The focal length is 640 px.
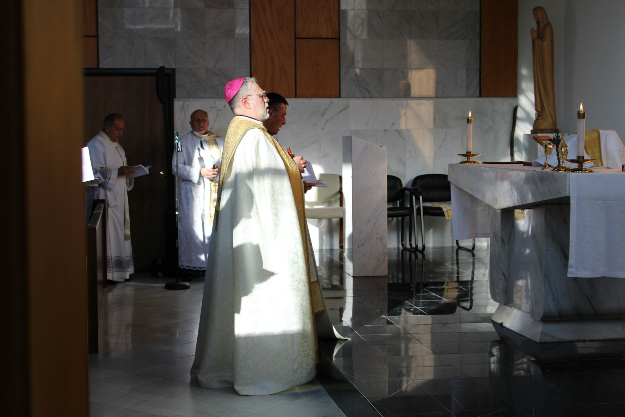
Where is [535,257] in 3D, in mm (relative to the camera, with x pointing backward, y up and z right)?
(-3922, -297, 1356)

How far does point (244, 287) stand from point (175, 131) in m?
5.83

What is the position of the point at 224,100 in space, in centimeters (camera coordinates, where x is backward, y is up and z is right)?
(-888, 149, -122)

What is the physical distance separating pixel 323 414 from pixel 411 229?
5.87 meters

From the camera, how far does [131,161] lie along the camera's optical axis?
27.9 ft

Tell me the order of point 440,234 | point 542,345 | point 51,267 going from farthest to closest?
point 440,234 > point 542,345 > point 51,267

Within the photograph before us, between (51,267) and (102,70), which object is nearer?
(51,267)

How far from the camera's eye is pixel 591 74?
7449mm

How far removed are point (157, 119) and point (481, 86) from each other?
469cm

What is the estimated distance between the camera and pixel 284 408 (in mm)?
3277

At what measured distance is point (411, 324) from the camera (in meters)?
4.43

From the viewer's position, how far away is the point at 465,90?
9500 mm

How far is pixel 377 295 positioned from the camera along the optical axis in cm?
552

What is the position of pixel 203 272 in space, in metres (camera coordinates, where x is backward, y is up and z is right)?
(-7.40, -0.74, -1.25)

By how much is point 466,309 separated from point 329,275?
203cm

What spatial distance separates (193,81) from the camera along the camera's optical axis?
898 cm

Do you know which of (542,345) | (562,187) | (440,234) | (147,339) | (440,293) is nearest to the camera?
(562,187)

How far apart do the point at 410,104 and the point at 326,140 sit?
1.33m

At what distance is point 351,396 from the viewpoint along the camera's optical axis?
317 centimetres

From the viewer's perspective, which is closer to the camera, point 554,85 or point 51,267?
point 51,267

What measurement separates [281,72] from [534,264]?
19.7 ft

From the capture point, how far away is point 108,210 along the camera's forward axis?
282 inches

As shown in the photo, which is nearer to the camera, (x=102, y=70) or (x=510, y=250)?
(x=510, y=250)
